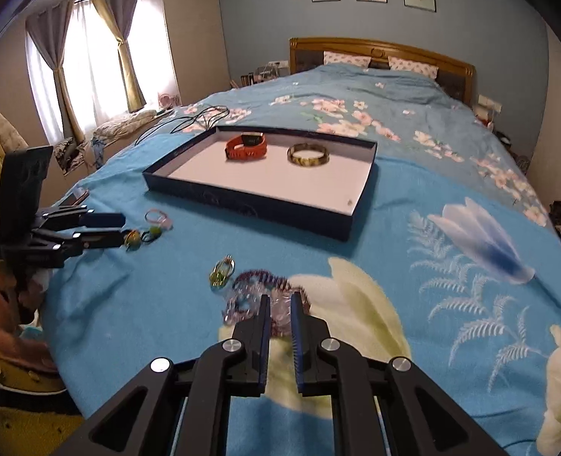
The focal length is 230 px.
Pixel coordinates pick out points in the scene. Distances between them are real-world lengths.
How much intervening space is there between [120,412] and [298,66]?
8.572 feet

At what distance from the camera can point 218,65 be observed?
7.573 ft

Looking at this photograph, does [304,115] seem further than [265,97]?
No

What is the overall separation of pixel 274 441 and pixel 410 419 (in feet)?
0.329

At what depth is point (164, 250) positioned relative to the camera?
0.218 meters

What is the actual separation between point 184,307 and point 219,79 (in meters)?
3.072

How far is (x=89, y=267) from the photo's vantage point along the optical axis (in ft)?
0.672

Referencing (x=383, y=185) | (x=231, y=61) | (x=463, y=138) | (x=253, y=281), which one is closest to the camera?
(x=253, y=281)

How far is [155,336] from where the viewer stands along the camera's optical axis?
149 millimetres

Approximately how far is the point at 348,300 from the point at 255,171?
8.56 inches

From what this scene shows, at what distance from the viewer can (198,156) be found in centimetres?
37.8

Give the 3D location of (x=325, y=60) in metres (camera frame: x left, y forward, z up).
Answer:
(-0.419, 1.725, 1.581)

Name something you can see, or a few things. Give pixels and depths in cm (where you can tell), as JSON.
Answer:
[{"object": "blue bed cover", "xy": [409, 269], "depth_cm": 17.8}, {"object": "bead bracelets", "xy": [257, 293]}]

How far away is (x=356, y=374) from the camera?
0.059m

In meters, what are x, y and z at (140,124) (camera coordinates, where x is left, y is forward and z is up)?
(1.371, 1.816, 1.046)

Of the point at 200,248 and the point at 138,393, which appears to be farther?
the point at 200,248

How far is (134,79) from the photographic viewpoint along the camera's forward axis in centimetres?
172.5

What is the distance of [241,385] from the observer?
2.39 inches
